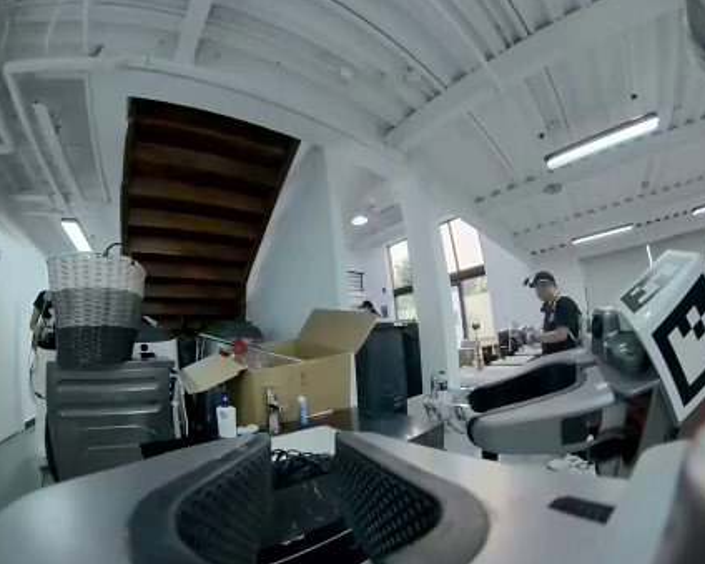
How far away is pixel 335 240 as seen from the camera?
168.3cm

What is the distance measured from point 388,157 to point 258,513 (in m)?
2.314

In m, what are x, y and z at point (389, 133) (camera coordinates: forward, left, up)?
(2.102, -0.356, 1.288)

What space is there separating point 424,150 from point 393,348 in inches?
74.40

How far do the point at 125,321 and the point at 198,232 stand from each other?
1.439 metres

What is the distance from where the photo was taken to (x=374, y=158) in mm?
2052

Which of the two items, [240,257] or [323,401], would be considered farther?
[240,257]

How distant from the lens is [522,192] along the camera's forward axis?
2.975m

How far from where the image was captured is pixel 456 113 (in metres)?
1.739

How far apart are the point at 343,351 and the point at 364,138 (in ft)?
5.208

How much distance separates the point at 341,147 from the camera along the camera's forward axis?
187.0 cm

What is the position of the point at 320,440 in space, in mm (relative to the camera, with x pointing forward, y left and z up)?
(807, 102, -577)

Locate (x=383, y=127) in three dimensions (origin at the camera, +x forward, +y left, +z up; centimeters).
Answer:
(209.4, -30.3, 135.1)

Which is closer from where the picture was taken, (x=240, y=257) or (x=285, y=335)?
(x=285, y=335)

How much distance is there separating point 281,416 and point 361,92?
7.070 feet

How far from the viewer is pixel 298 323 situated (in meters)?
1.913

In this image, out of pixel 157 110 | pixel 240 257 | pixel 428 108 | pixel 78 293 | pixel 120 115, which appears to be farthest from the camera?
pixel 240 257

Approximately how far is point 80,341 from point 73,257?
0.316 m

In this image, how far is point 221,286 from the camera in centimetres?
253.7

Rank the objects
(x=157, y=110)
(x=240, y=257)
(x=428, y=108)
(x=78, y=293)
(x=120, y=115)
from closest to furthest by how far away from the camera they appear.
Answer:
1. (x=78, y=293)
2. (x=120, y=115)
3. (x=157, y=110)
4. (x=428, y=108)
5. (x=240, y=257)

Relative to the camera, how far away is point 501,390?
20.5 centimetres

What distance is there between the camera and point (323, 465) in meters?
0.539

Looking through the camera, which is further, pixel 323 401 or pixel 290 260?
pixel 290 260
